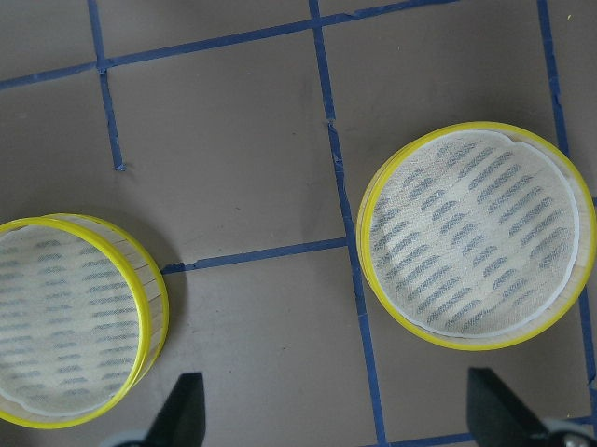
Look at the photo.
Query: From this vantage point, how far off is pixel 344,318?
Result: 48.7 centimeters.
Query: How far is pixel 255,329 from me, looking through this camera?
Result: 49.3 centimeters.
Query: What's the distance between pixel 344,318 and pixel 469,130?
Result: 23.8 centimeters.
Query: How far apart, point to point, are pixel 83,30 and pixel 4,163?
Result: 17.8 centimeters.
